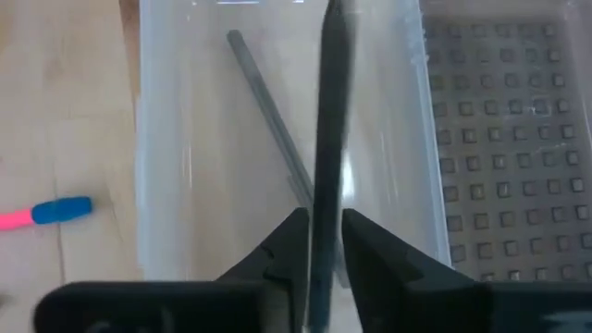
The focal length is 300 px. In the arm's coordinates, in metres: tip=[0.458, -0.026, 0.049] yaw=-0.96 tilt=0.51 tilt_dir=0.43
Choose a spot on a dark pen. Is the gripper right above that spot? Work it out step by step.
Dark pen: pixel (329, 139)
Spot straight below the gripper: (326, 219)
Error right in the picture ~ -0.002 m
Error up in the picture ~ 0.026 m
Picture right, in the arm's axes = (cos(yaw), sin(yaw)) = (cos(-0.96), sin(-0.96)) = (0.574, -0.819)
Picture up, in the arm's axes = (-sin(yaw), cos(yaw)) = (0.819, 0.574)
Move = error right * picture right + error up * picture up = -0.002 * (0.574, -0.819) + 0.026 * (0.819, 0.574) = (0.020, 0.017) m
Target = tip + move = (0.458, -0.026) + (0.020, 0.017) = (0.478, -0.009) m
Length of the move = sqrt(0.020**2 + 0.017**2) = 0.026 m
Lined up (within 0.02 m)? 0.026 >= 0.02, so no
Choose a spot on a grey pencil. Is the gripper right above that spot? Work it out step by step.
Grey pencil: pixel (277, 127)
Spot straight below the gripper: (326, 219)
Error right in the picture ~ -0.017 m
Error up in the picture ~ 0.049 m
Picture right, in the arm's axes = (cos(yaw), sin(yaw)) = (cos(-0.96), sin(-0.96)) = (0.574, -0.819)
Picture up, in the arm's axes = (-sin(yaw), cos(yaw)) = (0.819, 0.574)
Move = error right * picture right + error up * picture up = -0.017 * (0.574, -0.819) + 0.049 * (0.819, 0.574) = (0.030, 0.042) m
Target = tip + move = (0.458, -0.026) + (0.030, 0.042) = (0.488, 0.016) m
Length of the move = sqrt(0.030**2 + 0.042**2) = 0.052 m
Lined up (within 0.02 m)? 0.052 >= 0.02, so no
